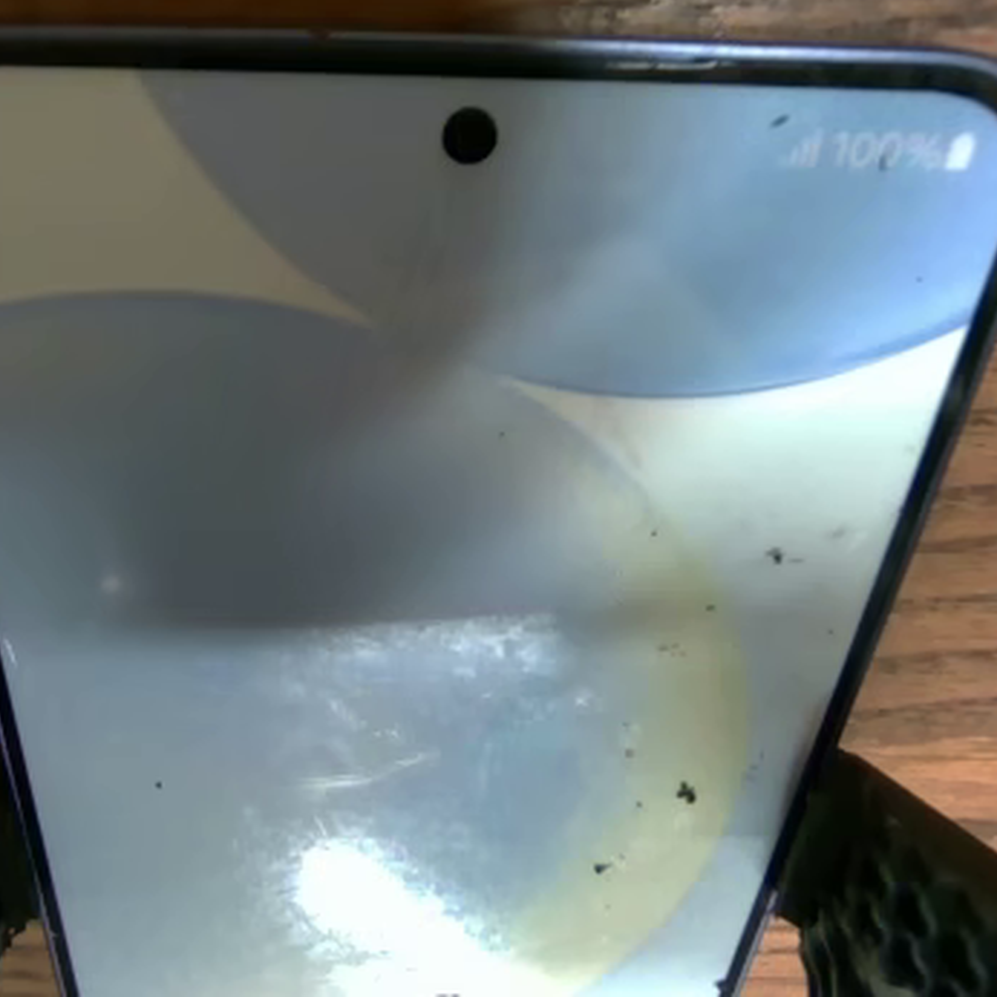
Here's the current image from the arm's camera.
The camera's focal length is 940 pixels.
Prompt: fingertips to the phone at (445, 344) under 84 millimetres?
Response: Yes

